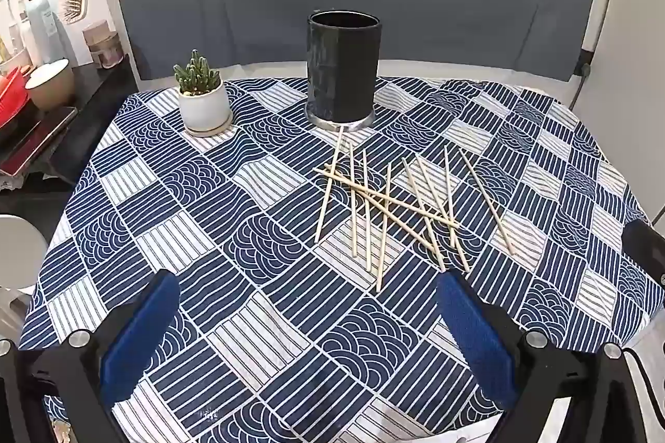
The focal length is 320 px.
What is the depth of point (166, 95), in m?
0.566
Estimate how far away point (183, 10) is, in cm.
53.3
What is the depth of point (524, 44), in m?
0.600
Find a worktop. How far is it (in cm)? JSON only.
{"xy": [183, 218], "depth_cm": 36.1}
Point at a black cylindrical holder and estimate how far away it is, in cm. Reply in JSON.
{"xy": [342, 69], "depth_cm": 41.6}
